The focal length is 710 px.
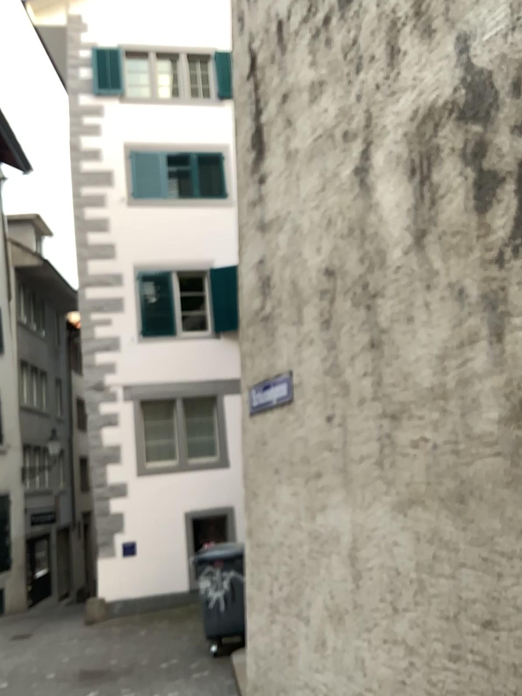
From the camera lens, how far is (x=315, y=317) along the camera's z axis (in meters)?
4.88

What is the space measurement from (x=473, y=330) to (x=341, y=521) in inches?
66.5

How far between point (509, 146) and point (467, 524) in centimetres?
170

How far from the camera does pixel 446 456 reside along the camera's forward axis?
11.2 feet

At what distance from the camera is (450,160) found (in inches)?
135

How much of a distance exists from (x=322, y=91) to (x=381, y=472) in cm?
269

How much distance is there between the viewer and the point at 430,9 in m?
3.63

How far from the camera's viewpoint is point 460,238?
333 cm

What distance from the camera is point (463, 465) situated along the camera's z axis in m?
3.29

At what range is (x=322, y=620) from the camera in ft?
15.0

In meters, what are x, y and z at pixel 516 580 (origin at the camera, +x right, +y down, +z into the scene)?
(1.06, 0.97, 2.94)

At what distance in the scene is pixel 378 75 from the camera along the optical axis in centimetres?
413

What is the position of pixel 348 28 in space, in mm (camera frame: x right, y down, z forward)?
(569, -2071, 4580)

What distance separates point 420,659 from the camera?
11.6ft

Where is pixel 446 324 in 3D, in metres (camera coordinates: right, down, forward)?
(0.90, -0.11, 3.43)

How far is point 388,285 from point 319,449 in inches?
52.7

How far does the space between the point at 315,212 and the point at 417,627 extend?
2751 mm
